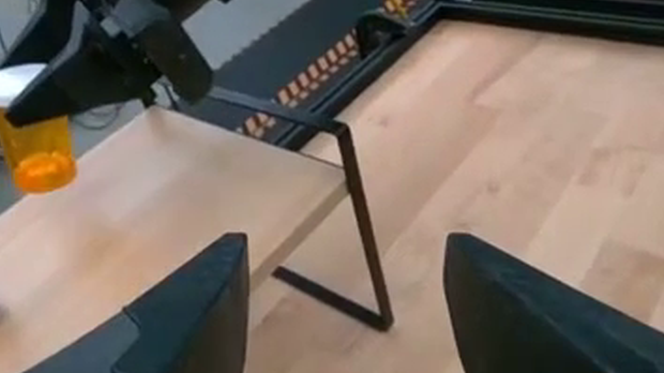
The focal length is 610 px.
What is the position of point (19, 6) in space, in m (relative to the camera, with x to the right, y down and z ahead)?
(-1.697, -0.975, 3.147)

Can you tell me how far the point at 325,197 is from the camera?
1.119 ft

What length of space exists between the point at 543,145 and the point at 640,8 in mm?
251

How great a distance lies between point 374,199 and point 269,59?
84.07 inches

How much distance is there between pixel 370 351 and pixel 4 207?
2.08 meters

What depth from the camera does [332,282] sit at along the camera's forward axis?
0.49m

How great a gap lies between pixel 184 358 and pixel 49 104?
11.57 inches

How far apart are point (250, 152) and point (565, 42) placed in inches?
17.94

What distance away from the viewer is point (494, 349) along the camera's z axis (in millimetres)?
90

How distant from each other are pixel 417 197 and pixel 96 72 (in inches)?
12.31

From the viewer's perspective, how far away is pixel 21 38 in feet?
1.15

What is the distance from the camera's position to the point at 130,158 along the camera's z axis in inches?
16.33

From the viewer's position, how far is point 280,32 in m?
2.77

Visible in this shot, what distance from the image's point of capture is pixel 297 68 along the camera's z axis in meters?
2.46

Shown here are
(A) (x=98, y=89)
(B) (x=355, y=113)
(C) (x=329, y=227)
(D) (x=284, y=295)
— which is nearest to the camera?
(A) (x=98, y=89)

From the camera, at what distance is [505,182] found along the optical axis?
53.8 cm

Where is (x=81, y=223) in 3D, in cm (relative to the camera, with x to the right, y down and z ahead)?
(-15.5, 2.3, 36.8)

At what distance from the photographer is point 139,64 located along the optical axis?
31.3 centimetres

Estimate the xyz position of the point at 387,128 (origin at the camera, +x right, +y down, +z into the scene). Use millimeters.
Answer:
(56, -61, 633)

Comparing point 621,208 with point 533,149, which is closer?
point 621,208

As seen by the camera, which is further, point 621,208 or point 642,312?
point 621,208

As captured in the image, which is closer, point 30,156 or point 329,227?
point 30,156

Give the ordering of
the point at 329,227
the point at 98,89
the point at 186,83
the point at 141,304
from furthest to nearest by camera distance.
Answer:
the point at 329,227, the point at 98,89, the point at 186,83, the point at 141,304
